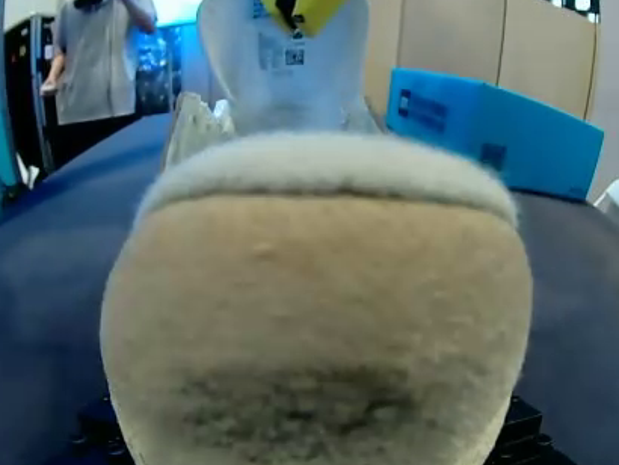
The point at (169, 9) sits 136 cm from the camera.
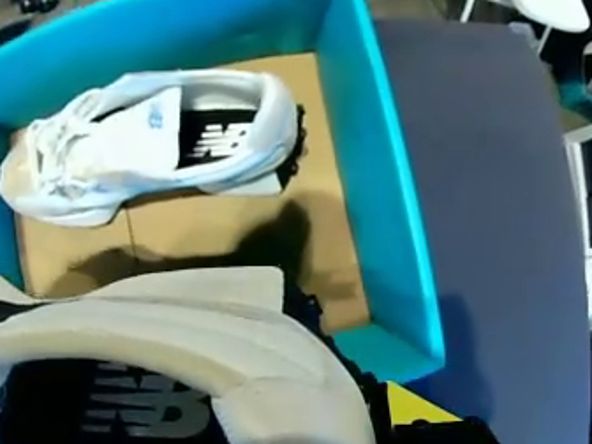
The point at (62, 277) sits 32 cm from the camera.
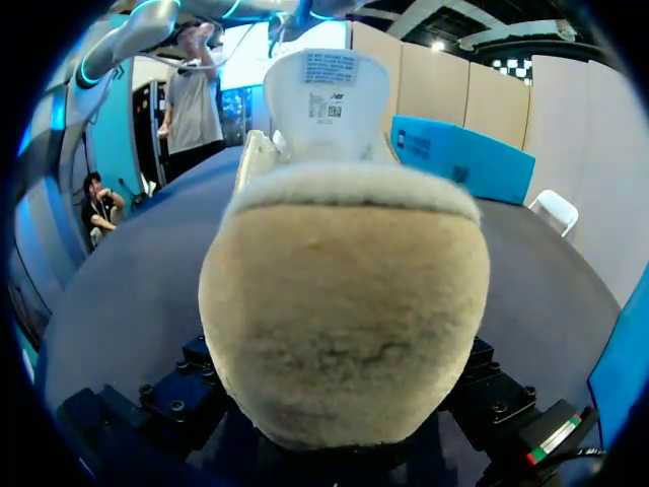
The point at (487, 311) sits 15 cm from the camera.
